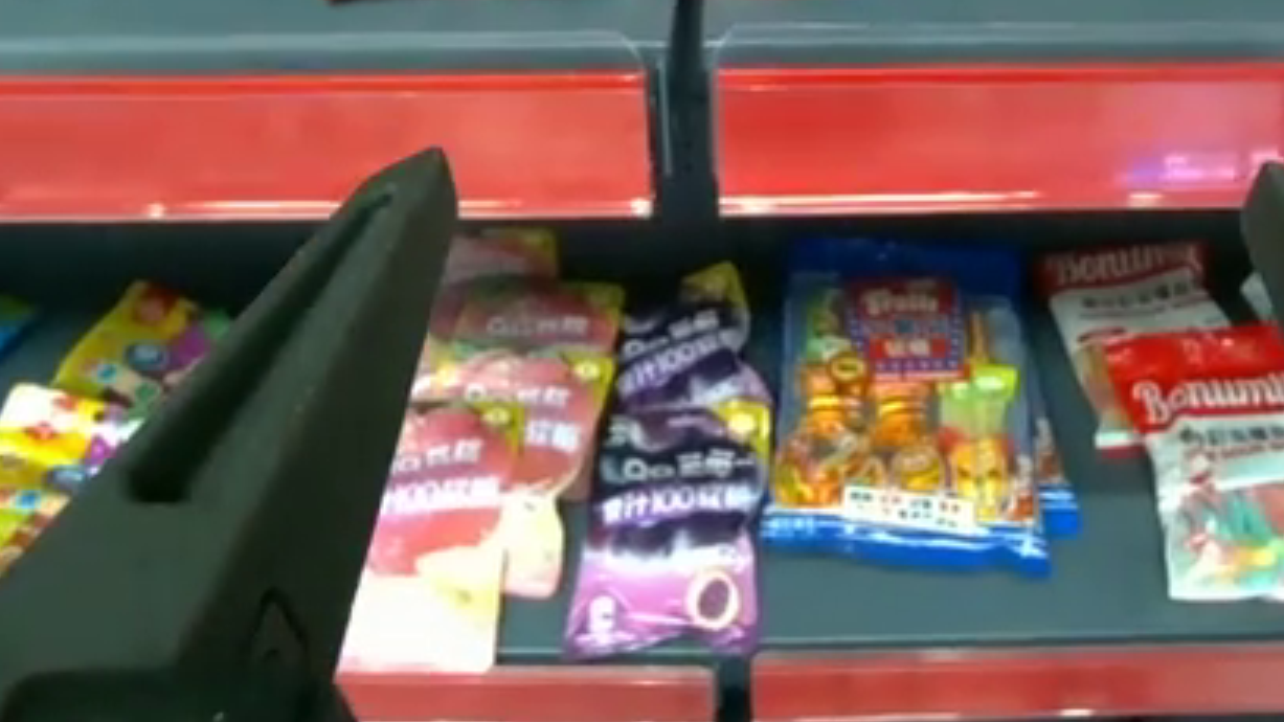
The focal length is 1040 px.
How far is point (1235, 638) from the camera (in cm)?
48.0
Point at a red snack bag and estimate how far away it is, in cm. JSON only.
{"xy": [1210, 393], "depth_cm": 54.1}
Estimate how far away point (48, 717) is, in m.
0.063
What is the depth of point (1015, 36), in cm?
23.9
